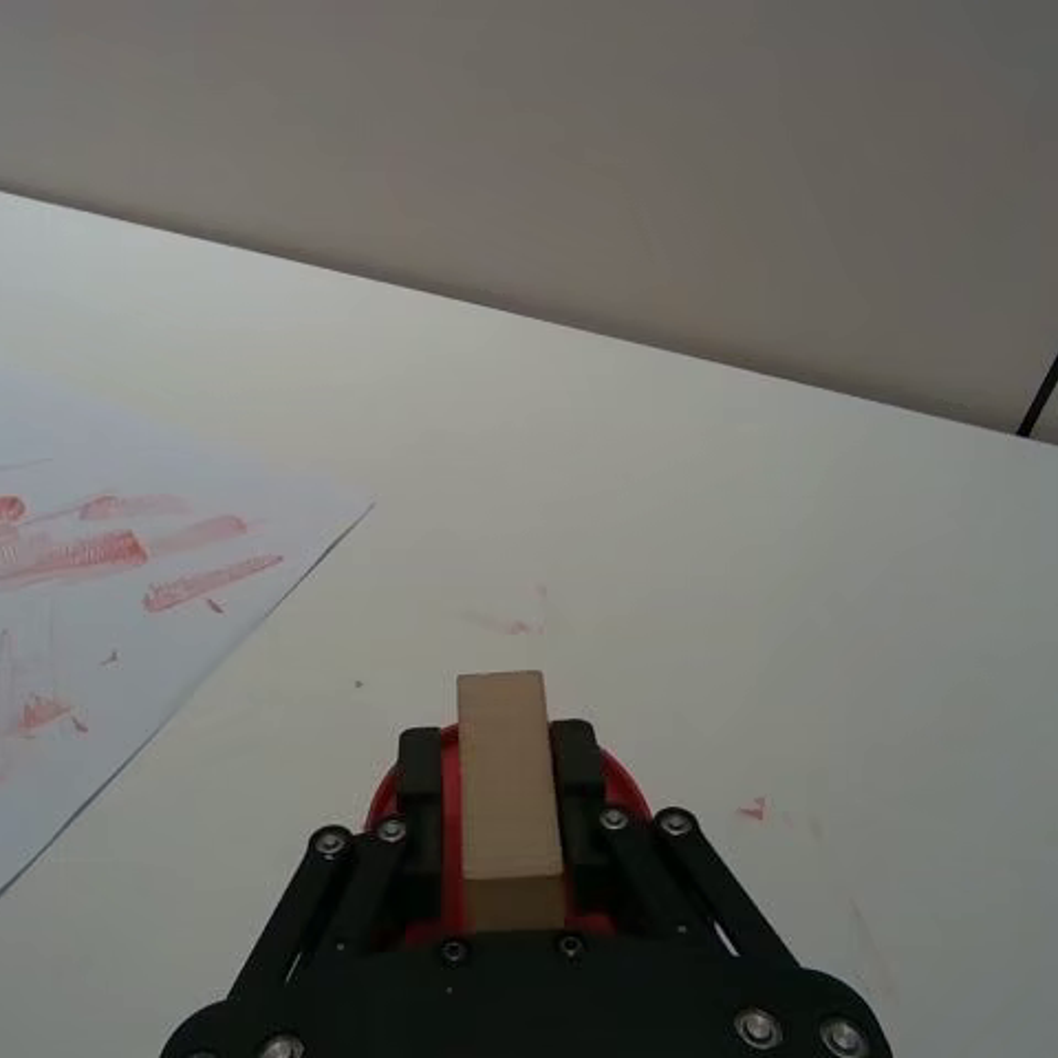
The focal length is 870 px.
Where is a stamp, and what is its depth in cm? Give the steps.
Pixel: (503, 774)
Opposite edges: (463, 803), (554, 798)
Apparent size = sqrt((554 - 463)^2 + (803 - 798)^2) = 91 px
Actual size: about 1.6 cm
Distance = focal length * actual size / apparent size = 870 * 1.6 / 91 = 15.3 cm
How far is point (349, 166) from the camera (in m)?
0.411
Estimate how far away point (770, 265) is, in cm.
35.8
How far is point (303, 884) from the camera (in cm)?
13.5
